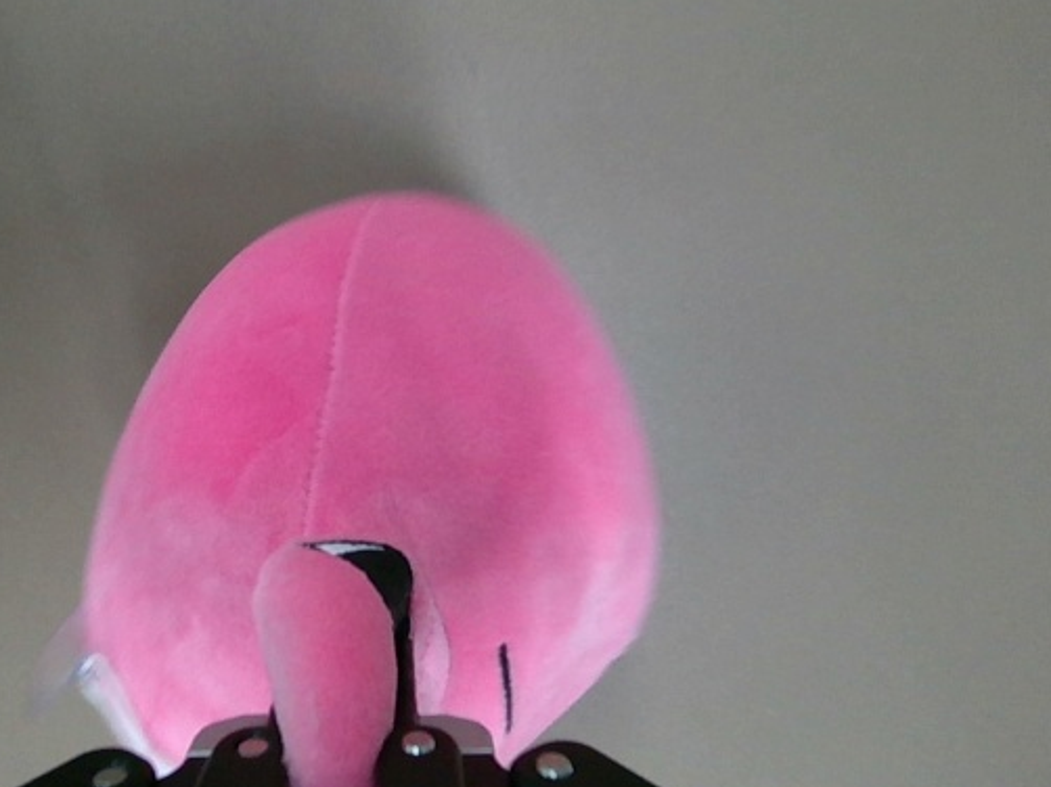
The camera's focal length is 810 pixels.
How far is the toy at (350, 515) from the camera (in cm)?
20.6
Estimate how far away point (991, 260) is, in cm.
30.4
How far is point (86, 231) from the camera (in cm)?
31.4
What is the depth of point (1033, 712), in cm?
32.4
